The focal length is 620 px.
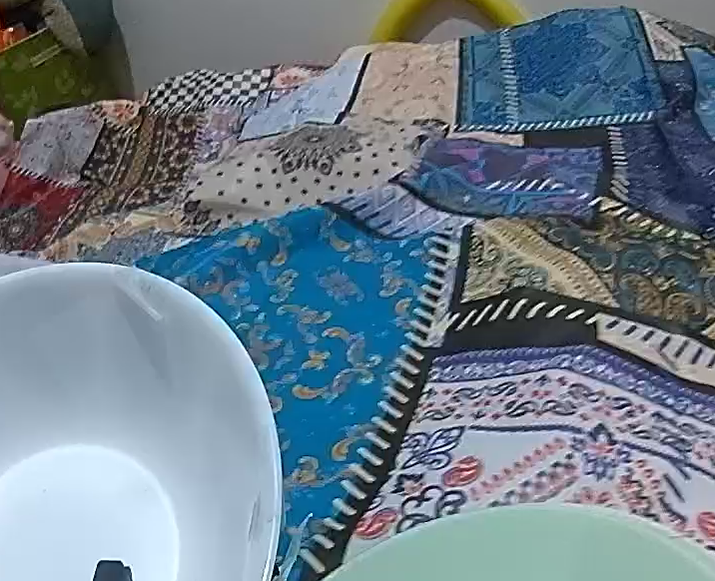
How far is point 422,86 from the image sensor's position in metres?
0.780

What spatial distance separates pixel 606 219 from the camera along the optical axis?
417 mm

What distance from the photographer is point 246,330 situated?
13.62 inches

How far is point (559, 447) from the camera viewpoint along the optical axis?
0.773 feet

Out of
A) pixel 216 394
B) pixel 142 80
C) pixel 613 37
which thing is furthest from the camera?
pixel 142 80

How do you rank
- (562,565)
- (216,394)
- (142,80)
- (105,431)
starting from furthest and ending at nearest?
(142,80) > (562,565) > (105,431) > (216,394)

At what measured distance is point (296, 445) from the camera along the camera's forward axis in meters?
0.275

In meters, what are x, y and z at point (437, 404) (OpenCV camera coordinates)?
(0.038, 0.051, 0.284)

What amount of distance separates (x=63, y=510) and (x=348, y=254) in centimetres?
28.1

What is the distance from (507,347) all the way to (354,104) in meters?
0.538

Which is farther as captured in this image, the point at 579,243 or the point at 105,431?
the point at 579,243

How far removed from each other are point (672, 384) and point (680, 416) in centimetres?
2.0

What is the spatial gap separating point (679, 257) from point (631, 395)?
0.109 m

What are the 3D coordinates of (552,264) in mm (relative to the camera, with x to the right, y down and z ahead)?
(109, -19, 333)

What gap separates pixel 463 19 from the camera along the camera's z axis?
145.4 cm

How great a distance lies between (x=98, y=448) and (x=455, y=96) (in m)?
0.695

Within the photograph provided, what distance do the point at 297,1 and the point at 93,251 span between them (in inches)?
42.37

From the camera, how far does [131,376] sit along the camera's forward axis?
0.146 m

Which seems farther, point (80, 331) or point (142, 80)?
point (142, 80)

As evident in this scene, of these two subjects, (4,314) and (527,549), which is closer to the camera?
(4,314)

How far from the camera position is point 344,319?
34.7 centimetres

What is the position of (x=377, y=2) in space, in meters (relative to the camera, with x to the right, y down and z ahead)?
(0.097, -0.738, 1.472)

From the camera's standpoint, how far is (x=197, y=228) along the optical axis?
606 millimetres
